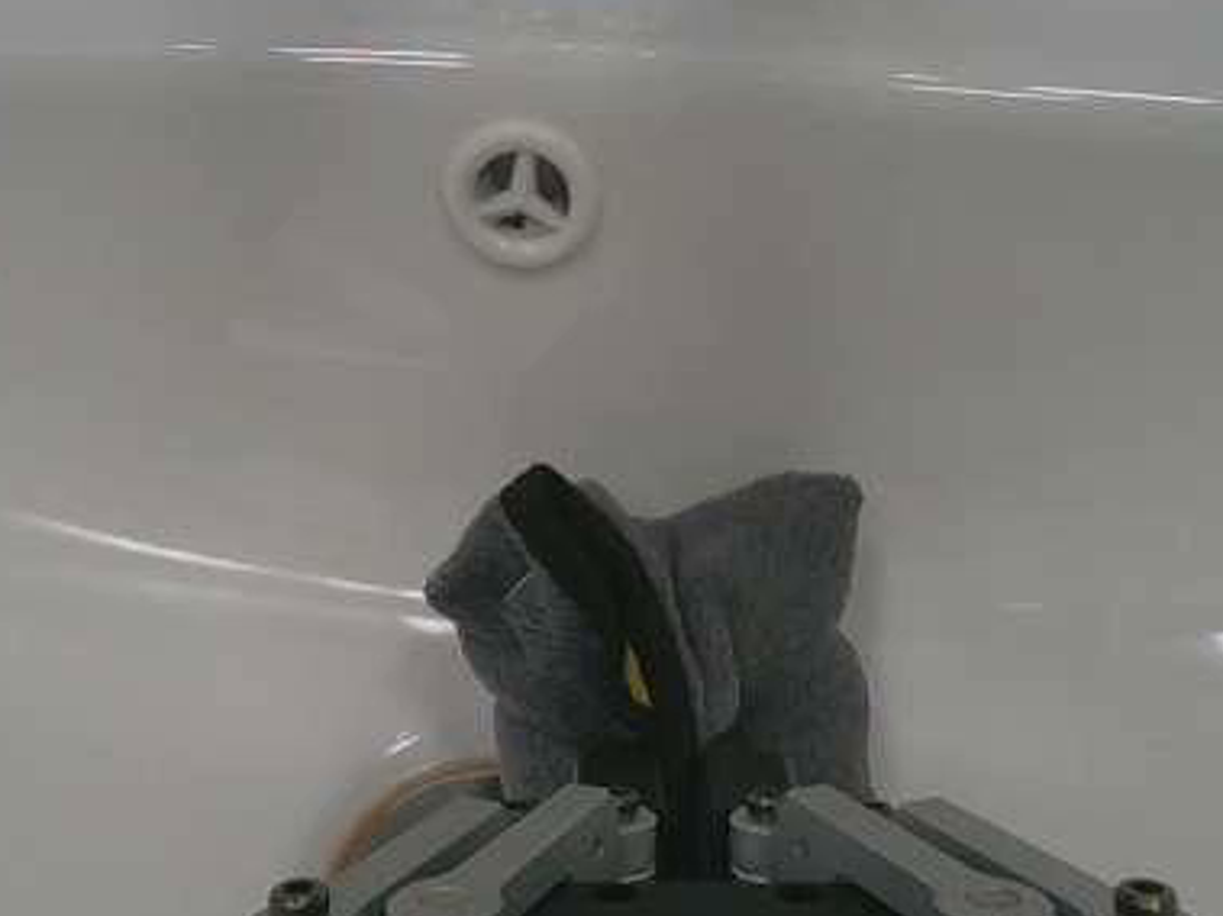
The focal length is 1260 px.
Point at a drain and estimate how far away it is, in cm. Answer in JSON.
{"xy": [517, 182], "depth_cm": 24.0}
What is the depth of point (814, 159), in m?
0.234
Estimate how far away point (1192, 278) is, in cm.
23.4
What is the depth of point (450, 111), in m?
0.237
